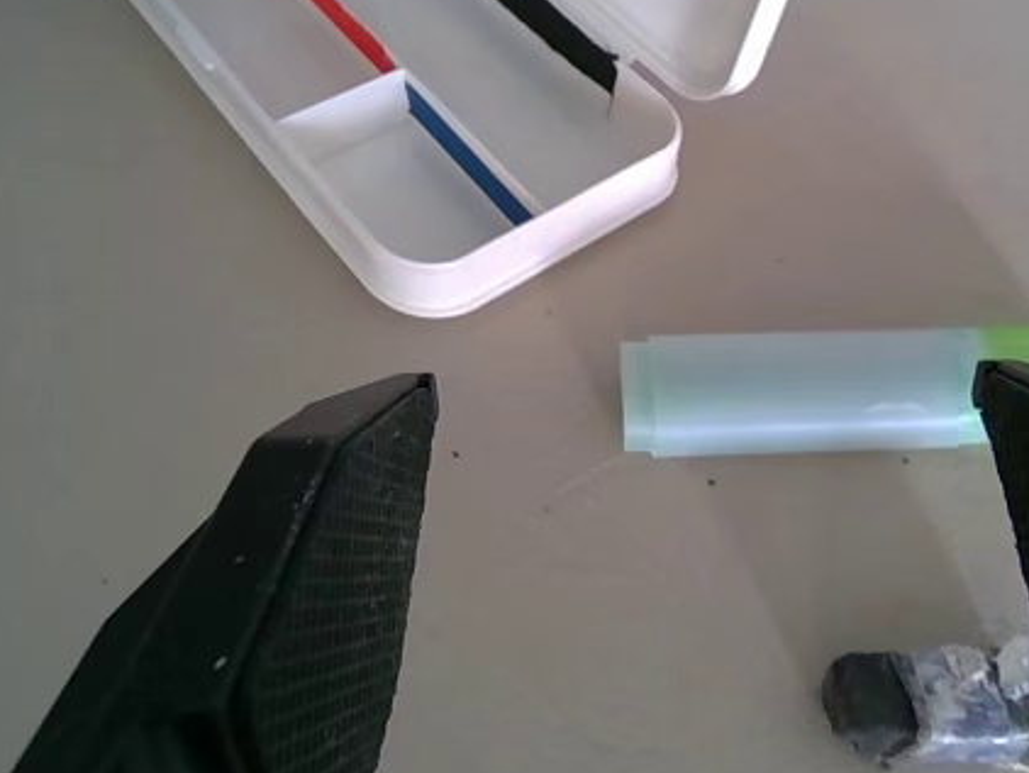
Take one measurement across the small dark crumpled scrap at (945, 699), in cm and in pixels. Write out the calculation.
Actual span: about 1.8 cm
Endpoints: (940, 647), (952, 761)
Span in pixels = sqrt((952 - 940)^2 + (761 - 647)^2) = 115 px
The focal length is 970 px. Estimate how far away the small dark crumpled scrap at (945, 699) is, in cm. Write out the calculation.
Distance from the camera = focal length * actual span / span in pixels = 970 * 1.8 / 115 = 15.2 cm
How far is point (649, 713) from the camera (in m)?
0.168
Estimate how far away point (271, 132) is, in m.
0.221
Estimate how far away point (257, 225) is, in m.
0.228
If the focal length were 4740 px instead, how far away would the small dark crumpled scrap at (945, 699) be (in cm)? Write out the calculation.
Distance from the camera = focal length * actual span / span in pixels = 4740 * 1.8 / 115 = 74.2 cm
